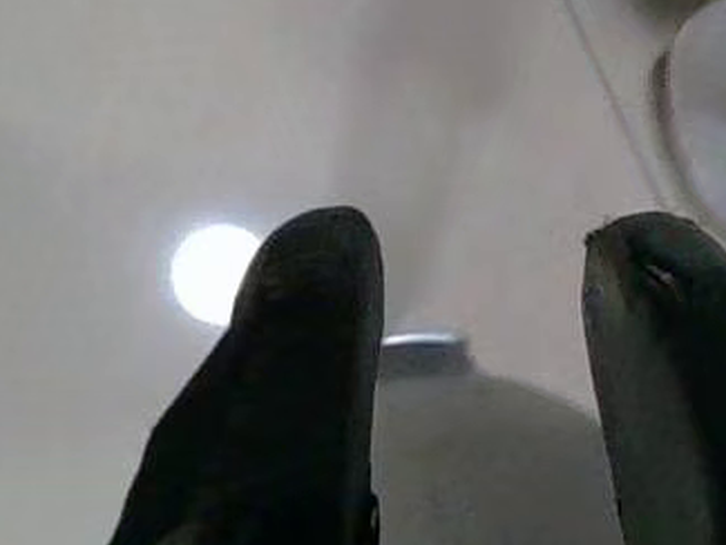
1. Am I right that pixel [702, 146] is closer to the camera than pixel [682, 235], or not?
nope
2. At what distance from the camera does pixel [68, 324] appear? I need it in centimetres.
64.7
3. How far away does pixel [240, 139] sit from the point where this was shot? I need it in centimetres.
67.5
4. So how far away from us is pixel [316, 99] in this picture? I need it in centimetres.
68.4
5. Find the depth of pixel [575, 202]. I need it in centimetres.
69.3
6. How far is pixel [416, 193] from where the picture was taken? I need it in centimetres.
68.0
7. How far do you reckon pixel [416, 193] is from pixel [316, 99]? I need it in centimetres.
10.4
